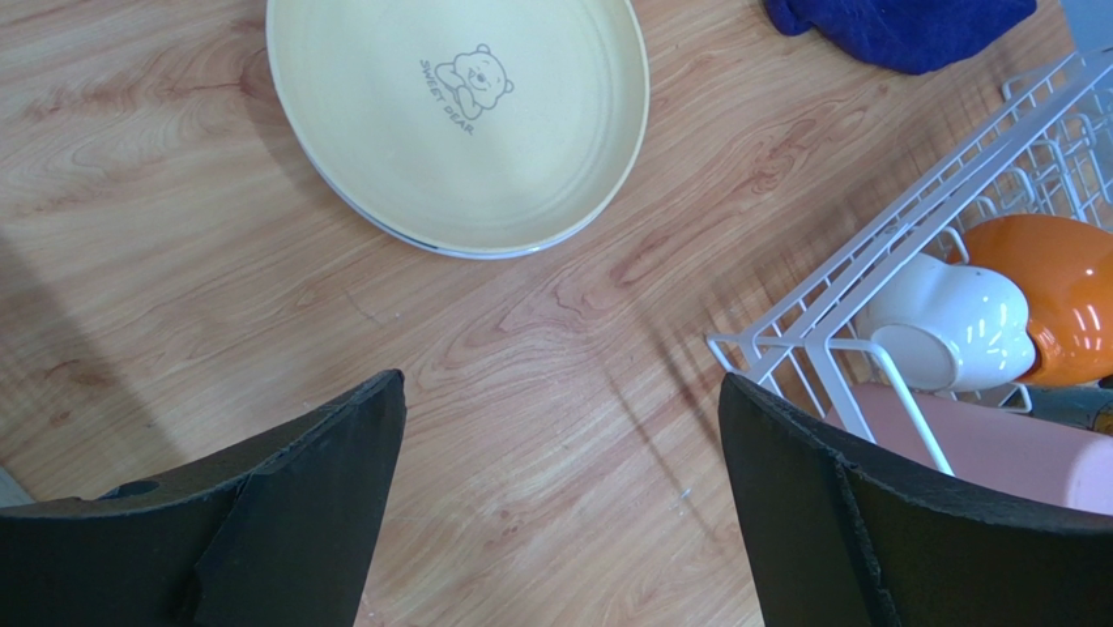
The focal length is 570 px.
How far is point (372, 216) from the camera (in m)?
0.269
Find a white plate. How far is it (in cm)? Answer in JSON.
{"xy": [465, 103], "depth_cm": 31.0}
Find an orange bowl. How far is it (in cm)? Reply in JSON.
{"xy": [1049, 251], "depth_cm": 31.3}
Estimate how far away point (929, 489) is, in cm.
7.6
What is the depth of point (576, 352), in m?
0.348
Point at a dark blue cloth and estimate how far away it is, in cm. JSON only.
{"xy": [909, 35], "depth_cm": 42.8}
